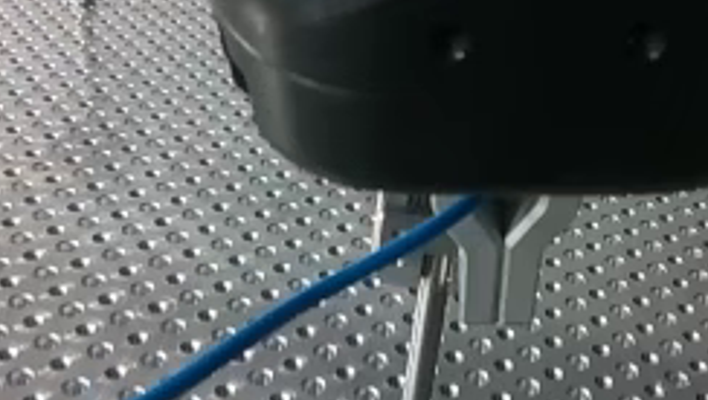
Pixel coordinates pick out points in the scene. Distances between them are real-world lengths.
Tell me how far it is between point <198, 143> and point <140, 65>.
10.6 cm
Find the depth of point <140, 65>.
55.9 cm
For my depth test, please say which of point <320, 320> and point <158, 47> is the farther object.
point <158, 47>
